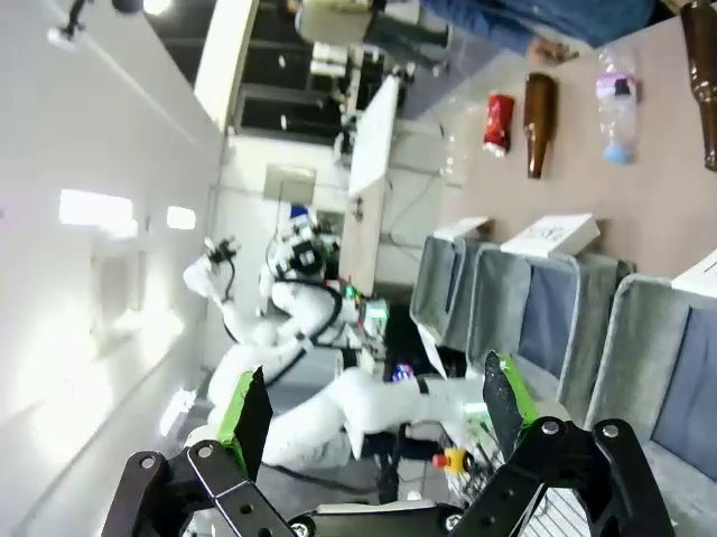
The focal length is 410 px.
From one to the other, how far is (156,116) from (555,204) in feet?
12.038

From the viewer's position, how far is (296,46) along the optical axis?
4434 mm

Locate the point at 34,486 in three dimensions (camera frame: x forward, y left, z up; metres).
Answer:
(1.539, 1.830, -1.184)

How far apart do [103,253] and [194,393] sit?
10.571ft

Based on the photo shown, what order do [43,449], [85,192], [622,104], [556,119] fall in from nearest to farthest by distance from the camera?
1. [622,104]
2. [556,119]
3. [43,449]
4. [85,192]

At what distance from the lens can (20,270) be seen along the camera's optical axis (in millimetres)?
1603

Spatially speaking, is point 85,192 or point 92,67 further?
point 85,192

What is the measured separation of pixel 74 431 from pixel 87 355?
55.5cm

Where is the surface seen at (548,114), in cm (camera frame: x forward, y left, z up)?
(61.5, -32.7, 27.9)

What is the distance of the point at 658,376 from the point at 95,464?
331.4cm

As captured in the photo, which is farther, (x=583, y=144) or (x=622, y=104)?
(x=583, y=144)

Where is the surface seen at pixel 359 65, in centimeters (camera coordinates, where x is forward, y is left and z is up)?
(437.5, -0.4, 248.3)

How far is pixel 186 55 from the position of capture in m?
3.814

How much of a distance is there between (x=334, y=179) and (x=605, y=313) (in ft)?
18.157

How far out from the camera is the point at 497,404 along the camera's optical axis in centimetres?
12.9

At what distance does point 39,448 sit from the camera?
1.683 metres

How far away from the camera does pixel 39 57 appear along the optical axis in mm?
1410

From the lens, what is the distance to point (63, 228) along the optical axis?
2008 millimetres

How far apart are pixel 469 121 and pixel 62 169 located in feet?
7.385

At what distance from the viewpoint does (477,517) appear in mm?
70

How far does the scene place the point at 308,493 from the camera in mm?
3626

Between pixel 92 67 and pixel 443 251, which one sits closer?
pixel 443 251

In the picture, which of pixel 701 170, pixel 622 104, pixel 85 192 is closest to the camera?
pixel 701 170
